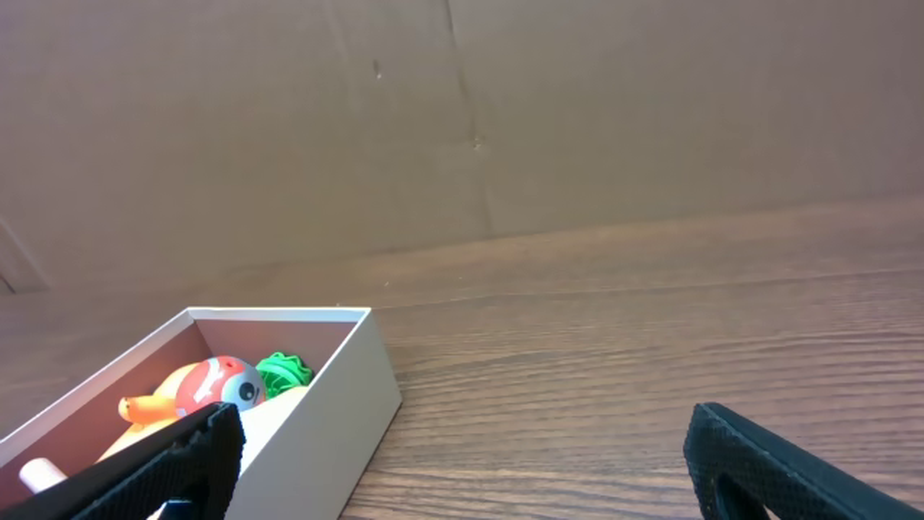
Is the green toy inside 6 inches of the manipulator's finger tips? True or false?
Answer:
False
